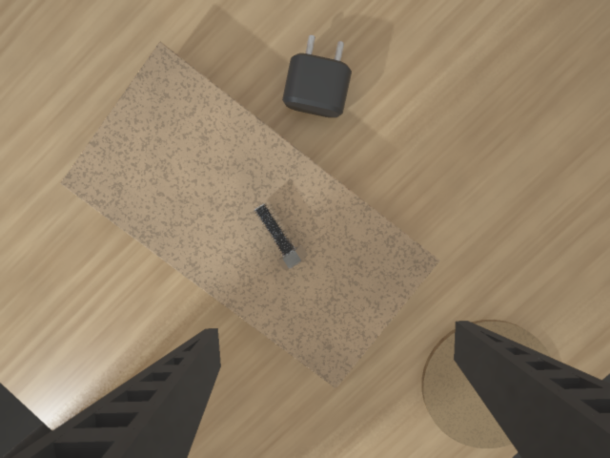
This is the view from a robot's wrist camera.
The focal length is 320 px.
The range from the camera to the plug at [317, 82] is 19.9 cm.
Seen from the camera, the box at [208, 228] lies at a depth of 20.7 cm.
Of the surface at [55, 197] and the bolt at [284, 244], the one farther from the camera is the surface at [55, 197].
